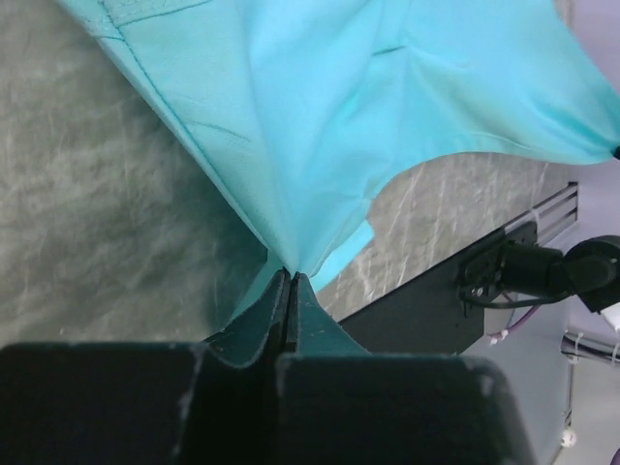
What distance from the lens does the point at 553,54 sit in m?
0.368

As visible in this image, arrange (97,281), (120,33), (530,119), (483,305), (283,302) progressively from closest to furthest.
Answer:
1. (283,302)
2. (120,33)
3. (97,281)
4. (530,119)
5. (483,305)

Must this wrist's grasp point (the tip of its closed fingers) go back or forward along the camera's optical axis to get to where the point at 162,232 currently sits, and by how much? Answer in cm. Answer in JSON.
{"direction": "forward", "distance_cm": 7.1}

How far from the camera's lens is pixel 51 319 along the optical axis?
0.190 metres

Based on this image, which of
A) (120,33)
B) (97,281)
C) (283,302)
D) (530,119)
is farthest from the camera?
(530,119)

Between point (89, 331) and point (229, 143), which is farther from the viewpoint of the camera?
point (89, 331)

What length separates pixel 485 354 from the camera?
504 mm

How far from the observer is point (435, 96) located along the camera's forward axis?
335 mm

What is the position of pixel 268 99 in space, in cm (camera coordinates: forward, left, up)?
(24.0, 2.5, 8.6)

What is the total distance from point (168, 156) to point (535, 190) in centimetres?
52.6

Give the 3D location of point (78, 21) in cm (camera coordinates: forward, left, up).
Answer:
(18.2, 11.1, 10.3)

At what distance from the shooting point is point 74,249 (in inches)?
7.59

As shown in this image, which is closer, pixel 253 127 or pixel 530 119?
pixel 253 127

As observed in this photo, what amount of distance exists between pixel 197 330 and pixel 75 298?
7.4 centimetres

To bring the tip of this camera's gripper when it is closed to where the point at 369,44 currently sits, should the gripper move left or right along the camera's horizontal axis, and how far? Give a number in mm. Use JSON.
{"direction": "right", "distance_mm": 51}

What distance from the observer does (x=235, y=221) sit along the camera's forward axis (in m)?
0.249

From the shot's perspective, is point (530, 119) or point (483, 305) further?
point (483, 305)

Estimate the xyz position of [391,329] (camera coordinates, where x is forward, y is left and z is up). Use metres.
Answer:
(0.366, -0.080, -0.092)

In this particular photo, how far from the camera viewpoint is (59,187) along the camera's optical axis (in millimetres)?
186

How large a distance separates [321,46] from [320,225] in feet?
0.401

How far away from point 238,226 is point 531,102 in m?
0.310

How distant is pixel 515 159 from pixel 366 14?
0.321 metres

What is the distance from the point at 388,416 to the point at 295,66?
25.3cm

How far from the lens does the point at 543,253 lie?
0.441 m

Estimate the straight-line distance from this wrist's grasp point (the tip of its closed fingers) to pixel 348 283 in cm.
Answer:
18.0

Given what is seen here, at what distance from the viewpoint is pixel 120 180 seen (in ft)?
0.664

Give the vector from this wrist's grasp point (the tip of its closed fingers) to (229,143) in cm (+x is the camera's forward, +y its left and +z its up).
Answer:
(3.1, 3.2, 6.1)
